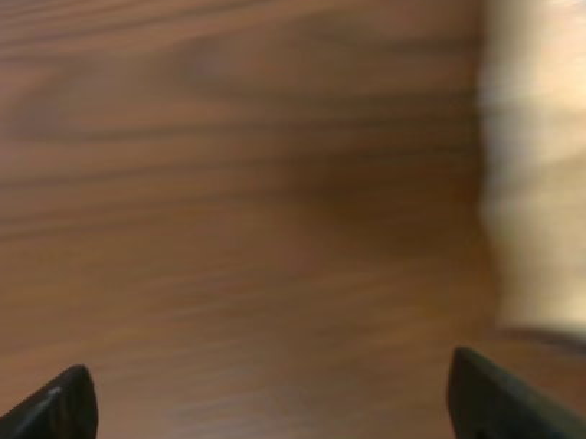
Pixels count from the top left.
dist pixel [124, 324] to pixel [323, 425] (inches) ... 4.1
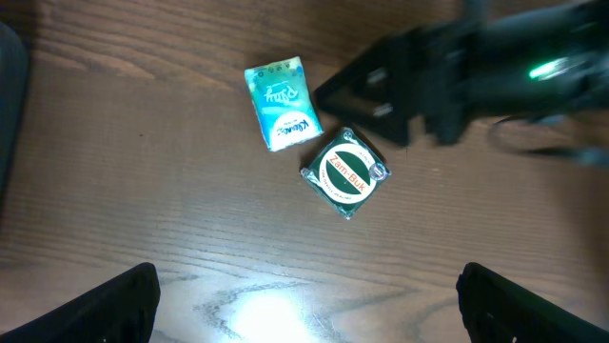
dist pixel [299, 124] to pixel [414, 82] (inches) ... 5.0
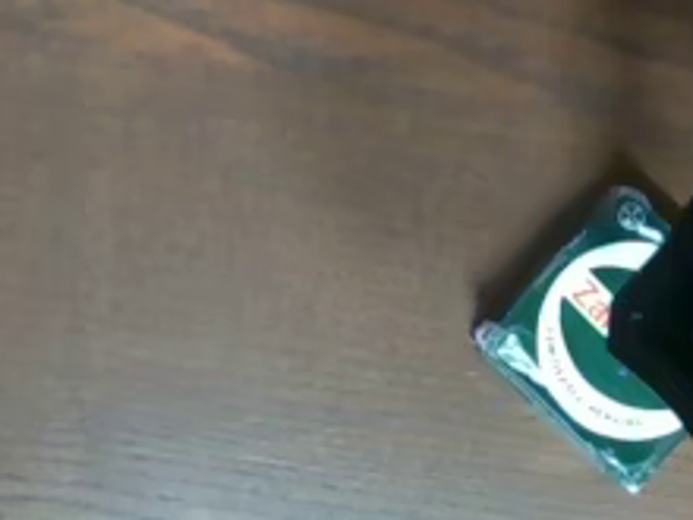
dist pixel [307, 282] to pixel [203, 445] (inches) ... 2.2
